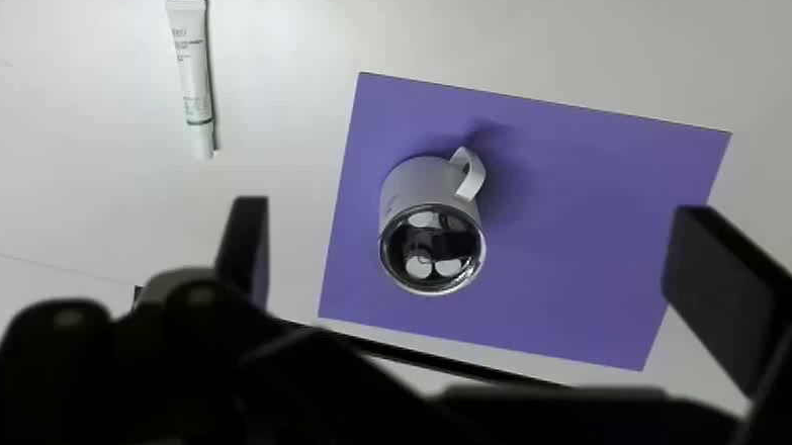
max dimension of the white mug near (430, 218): 4.6 inches
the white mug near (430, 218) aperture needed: 3.1 inches
